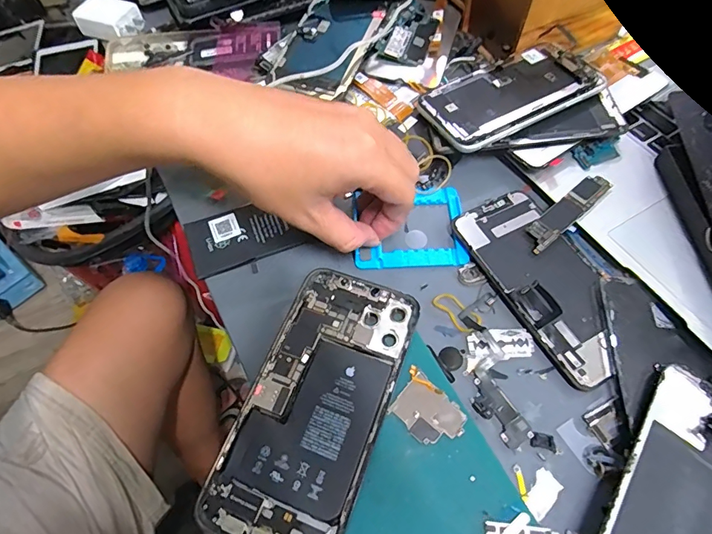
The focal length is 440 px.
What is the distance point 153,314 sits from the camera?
55.0 cm

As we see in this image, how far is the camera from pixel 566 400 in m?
0.273

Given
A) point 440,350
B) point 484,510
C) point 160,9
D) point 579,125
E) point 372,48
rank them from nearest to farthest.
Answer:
point 484,510, point 440,350, point 579,125, point 372,48, point 160,9

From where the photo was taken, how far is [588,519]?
0.240 metres

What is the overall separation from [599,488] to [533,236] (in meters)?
0.164

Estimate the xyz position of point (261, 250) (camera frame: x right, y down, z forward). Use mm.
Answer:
(-71, -12, 332)

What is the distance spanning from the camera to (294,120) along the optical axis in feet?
0.803

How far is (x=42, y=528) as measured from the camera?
1.431 ft

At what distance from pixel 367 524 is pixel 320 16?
1.374ft

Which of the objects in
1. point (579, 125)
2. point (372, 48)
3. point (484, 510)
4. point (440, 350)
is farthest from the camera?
point (372, 48)

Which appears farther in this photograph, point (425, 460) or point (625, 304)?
point (625, 304)

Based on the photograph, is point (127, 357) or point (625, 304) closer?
point (625, 304)

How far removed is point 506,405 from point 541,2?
32.1cm

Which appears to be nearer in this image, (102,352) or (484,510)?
(484,510)

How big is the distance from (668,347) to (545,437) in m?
0.104

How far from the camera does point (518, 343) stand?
29.2 cm

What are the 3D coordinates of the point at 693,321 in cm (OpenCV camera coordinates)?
(21.8, 3.5, 28.8)

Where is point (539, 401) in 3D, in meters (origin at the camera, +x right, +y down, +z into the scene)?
(0.113, 0.083, 0.274)

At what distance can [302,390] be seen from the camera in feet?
0.845

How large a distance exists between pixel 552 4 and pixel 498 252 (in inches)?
8.76

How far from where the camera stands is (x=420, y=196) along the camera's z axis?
0.352 meters

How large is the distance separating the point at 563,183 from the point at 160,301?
18.88 inches

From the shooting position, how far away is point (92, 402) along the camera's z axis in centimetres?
50.4
